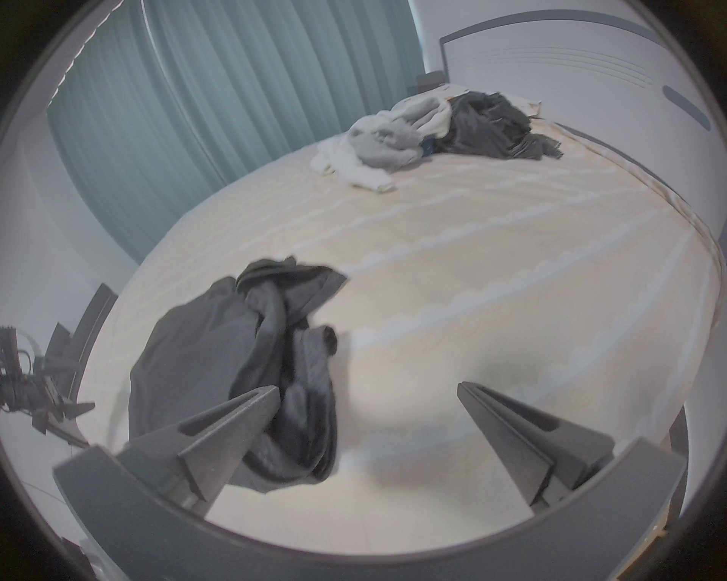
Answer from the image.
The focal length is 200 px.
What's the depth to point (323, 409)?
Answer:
It's roughly 0.111 m from the lens.
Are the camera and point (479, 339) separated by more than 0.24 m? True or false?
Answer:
False.
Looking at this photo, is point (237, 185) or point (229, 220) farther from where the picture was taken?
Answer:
Probably point (237, 185).
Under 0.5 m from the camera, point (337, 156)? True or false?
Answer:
True.
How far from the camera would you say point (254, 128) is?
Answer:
1.023 m from the camera.
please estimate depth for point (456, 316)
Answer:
The depth is 0.135 m.
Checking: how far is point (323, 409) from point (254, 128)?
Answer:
About 1.699 m, straight-line.
